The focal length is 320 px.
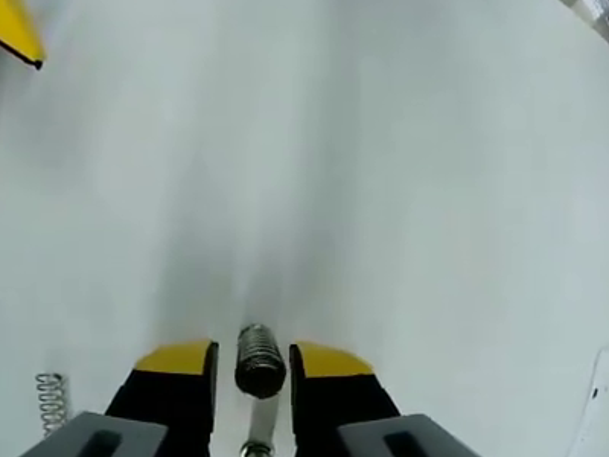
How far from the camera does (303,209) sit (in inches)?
6.16

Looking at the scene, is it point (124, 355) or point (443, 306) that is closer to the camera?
point (124, 355)

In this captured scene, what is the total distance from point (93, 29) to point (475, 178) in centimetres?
26.4

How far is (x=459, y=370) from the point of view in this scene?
162 mm

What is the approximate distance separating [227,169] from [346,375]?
109mm

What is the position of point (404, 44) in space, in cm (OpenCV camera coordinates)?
(7.2, -11.9, 18.5)

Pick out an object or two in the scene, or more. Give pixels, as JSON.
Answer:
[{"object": "coiled wire spring", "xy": [261, 360]}]

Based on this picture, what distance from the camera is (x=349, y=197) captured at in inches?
6.36

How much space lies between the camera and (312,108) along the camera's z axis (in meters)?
0.165

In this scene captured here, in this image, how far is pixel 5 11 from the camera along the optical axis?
54 millimetres

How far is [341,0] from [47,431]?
333mm

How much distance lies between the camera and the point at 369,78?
0.573 ft

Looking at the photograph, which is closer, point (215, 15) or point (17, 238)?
point (17, 238)

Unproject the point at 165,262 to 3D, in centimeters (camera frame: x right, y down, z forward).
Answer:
(-6.5, 1.7, 14.1)

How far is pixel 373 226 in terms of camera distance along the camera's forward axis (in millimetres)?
162

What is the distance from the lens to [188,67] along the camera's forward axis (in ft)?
0.511

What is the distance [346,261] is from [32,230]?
0.167 metres
